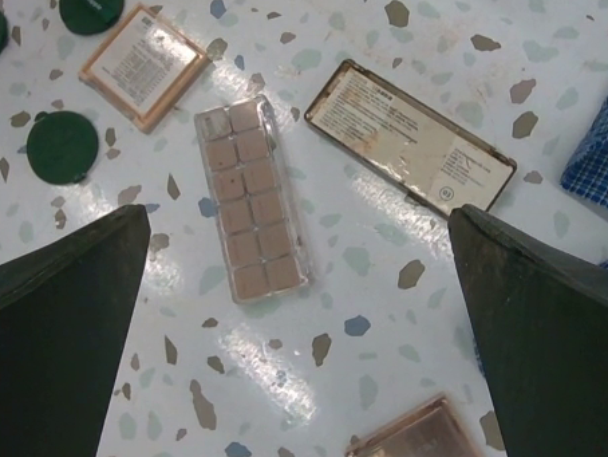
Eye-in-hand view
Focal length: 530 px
<question>Suppose the round green disc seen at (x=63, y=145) is moved to where the palette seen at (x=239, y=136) now sits. Which way does it go in the image, left or right?
A: right
B: left</question>
<answer>A</answer>
<question>If the photo were cut along a vertical line running between the palette and the round green disc, which piece would hold the palette, the right or left one?
A: left
B: right</question>
<answer>B</answer>
